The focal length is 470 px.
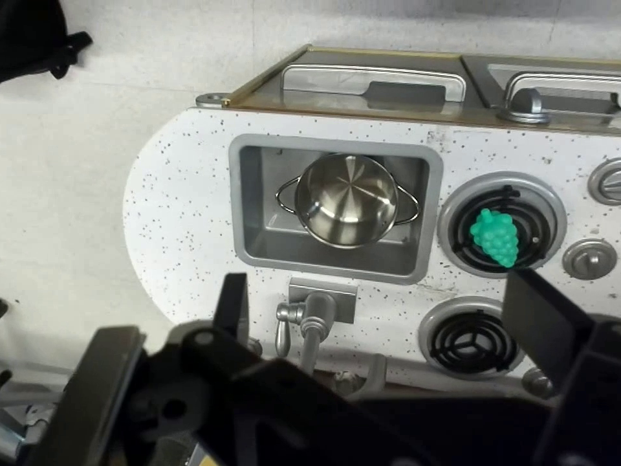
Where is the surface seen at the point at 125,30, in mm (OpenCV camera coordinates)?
(-448, -489, 1134)

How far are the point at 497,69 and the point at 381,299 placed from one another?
1.652 ft

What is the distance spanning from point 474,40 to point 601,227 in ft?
2.061

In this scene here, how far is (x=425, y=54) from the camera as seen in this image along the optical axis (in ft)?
3.314

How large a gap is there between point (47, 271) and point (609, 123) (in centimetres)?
163.5

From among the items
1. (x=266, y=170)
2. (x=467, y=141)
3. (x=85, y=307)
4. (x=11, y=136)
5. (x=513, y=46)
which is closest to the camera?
(x=467, y=141)

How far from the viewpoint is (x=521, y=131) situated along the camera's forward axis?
20.62 inches

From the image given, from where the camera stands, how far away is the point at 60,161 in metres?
1.352

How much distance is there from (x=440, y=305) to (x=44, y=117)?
1.192 metres

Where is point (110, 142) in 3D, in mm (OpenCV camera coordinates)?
(-552, -249, 1291)

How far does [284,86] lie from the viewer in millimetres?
670

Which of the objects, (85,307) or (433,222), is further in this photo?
(85,307)

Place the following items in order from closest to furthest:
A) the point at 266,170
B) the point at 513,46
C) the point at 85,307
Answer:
the point at 266,170
the point at 513,46
the point at 85,307

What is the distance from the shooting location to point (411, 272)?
2.037 feet

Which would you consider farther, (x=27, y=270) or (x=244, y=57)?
(x=27, y=270)

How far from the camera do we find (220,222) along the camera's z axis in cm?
65.3

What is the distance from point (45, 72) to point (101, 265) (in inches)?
23.92

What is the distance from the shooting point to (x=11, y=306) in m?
1.721

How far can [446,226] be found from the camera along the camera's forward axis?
579mm

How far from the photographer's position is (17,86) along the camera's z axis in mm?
1256

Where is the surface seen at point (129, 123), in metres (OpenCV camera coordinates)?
(-0.485, -0.293, 1.253)

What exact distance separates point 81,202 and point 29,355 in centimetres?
86.0

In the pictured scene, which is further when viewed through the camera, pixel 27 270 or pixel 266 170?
pixel 27 270
